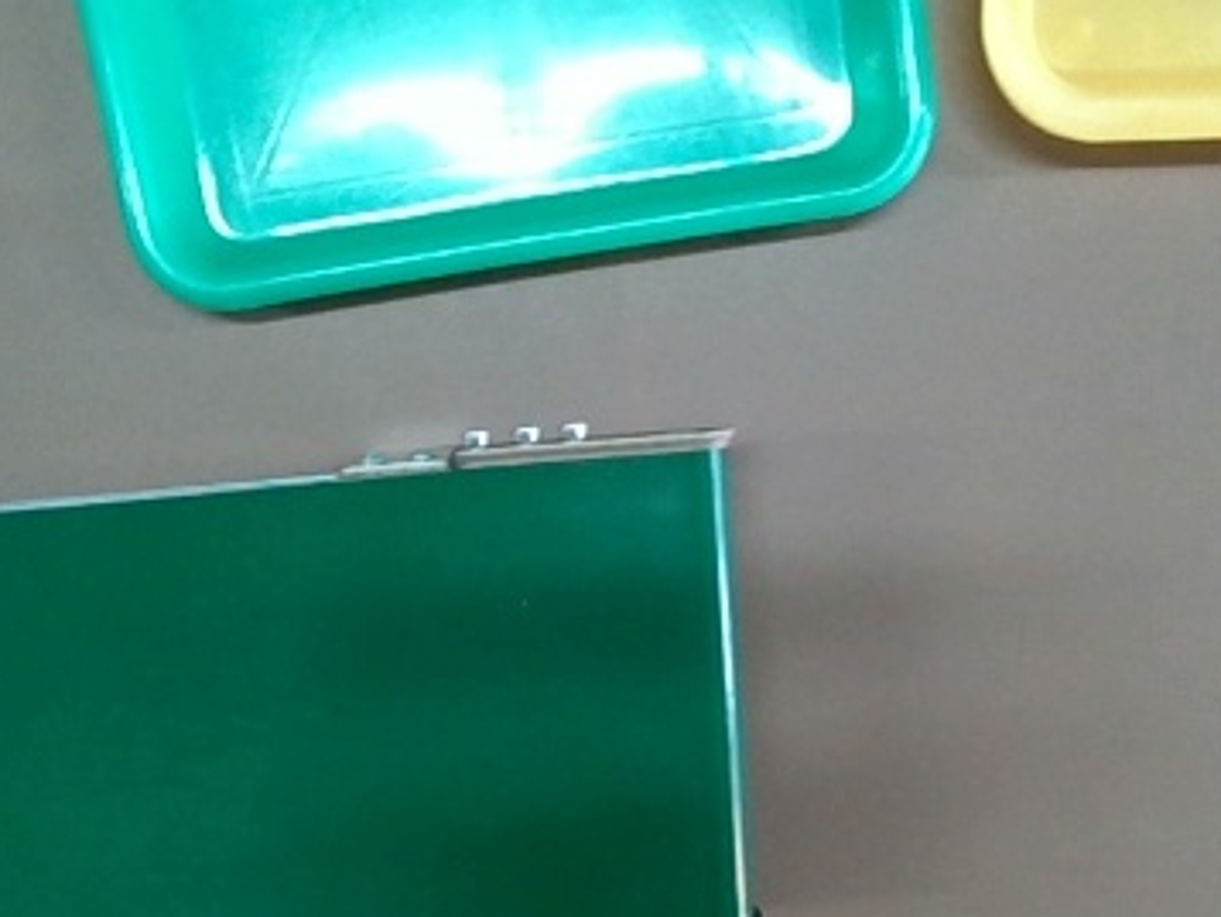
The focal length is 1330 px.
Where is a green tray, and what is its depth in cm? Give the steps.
Pixel: (395, 49)
Endpoints: (94, 68), (925, 68)
Apparent span = 925 - 94 = 831 px
Real span ~ 25.2 cm
Depth = focal length * real span / apparent span = 1330 * 25.2 / 831 = 40.3 cm
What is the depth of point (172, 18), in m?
0.416
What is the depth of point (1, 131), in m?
0.424
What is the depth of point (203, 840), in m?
0.404
